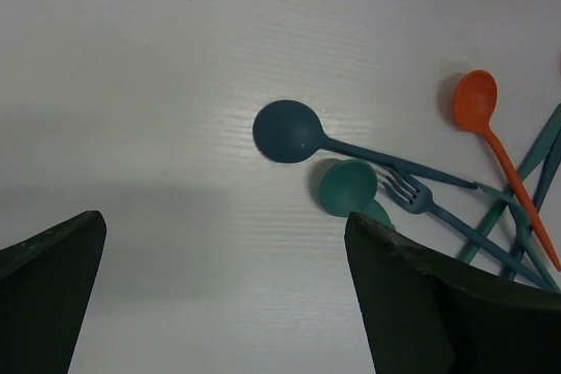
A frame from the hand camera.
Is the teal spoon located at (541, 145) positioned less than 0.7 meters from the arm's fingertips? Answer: yes
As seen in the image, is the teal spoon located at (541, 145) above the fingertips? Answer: Yes.
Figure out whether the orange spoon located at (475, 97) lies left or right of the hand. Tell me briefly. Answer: Right, I think.
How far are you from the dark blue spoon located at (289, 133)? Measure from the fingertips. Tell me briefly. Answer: 0.128 meters.
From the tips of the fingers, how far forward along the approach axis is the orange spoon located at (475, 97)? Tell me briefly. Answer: The orange spoon located at (475, 97) is 0.141 meters ahead.
